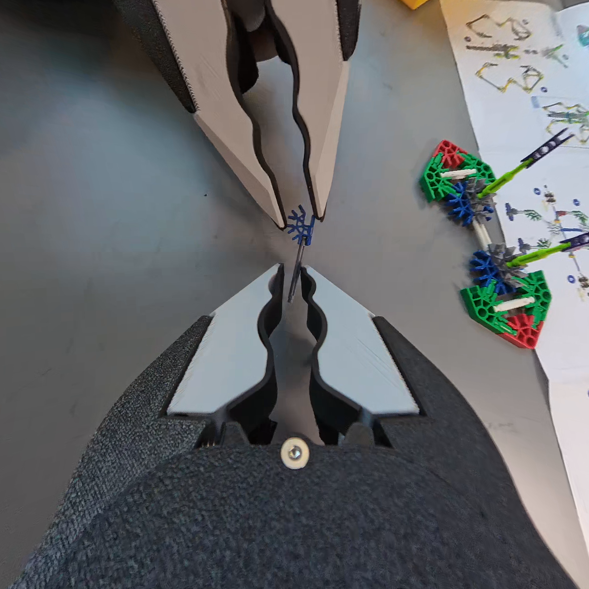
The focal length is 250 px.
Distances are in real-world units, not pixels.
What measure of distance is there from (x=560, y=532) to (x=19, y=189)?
1.279 feet

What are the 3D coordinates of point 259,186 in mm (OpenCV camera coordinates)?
(-18, -54, 124)

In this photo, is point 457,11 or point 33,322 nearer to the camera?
point 33,322

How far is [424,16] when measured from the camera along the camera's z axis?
24.3 centimetres

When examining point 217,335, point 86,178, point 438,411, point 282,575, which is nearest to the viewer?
point 282,575

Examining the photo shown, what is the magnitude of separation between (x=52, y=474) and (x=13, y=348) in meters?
0.069

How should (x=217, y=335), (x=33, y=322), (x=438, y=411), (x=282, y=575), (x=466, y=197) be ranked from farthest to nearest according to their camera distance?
(x=466, y=197)
(x=33, y=322)
(x=217, y=335)
(x=438, y=411)
(x=282, y=575)

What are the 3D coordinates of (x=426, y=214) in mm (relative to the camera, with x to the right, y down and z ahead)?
(101, -62, 190)

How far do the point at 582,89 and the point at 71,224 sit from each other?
0.460 meters

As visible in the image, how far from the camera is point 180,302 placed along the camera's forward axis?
15.1 cm

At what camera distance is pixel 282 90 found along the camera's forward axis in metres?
0.198

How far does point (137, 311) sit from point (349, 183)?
168 mm

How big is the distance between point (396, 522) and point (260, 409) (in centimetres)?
4.0

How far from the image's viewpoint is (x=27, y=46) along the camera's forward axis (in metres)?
0.176

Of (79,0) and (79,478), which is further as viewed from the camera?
(79,0)

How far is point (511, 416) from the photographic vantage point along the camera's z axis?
0.163 meters

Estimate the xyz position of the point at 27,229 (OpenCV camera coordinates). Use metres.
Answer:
(-0.159, -0.039, 0.148)

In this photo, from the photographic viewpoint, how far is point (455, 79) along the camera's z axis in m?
0.229

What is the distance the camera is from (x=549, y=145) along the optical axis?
0.451ft

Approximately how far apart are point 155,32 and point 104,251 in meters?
0.112

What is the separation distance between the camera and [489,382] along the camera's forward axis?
0.545 ft

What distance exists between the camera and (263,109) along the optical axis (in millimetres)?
192
